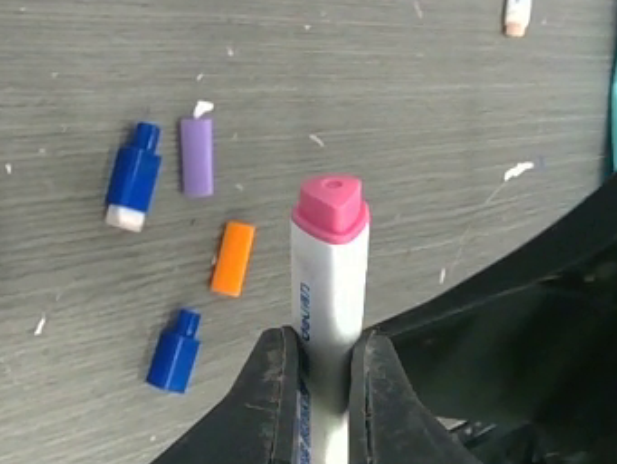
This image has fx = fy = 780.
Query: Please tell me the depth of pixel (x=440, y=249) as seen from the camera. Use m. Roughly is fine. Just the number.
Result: 0.44
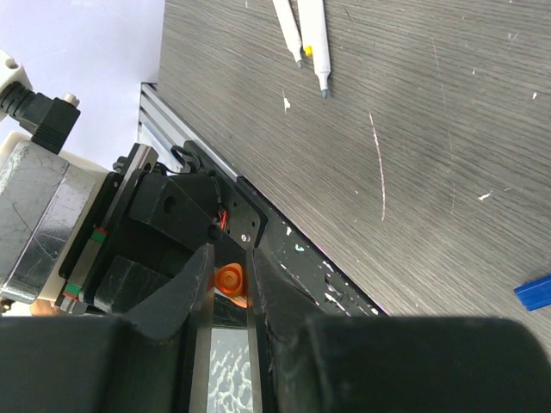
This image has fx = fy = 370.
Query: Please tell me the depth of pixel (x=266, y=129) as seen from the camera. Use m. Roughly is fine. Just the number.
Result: 0.39
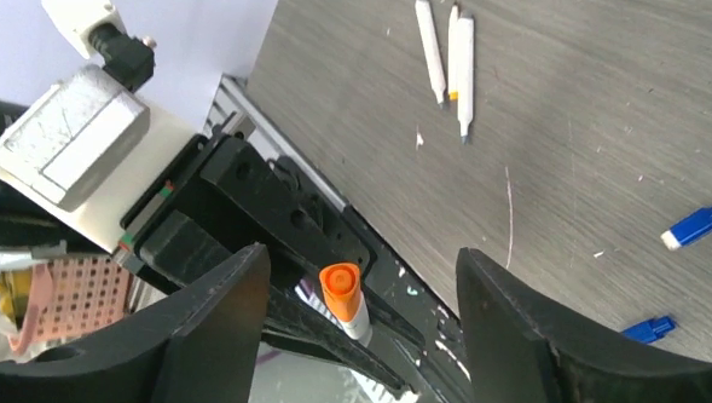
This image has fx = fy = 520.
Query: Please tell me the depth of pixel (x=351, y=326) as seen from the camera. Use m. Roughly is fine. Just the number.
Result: 0.20
